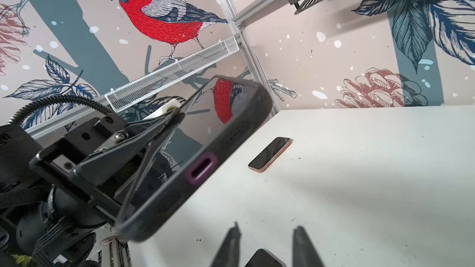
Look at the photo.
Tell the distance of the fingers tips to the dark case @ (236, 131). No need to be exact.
It measures 5 cm.

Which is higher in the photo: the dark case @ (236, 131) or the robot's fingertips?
The dark case @ (236, 131) is higher in the photo.

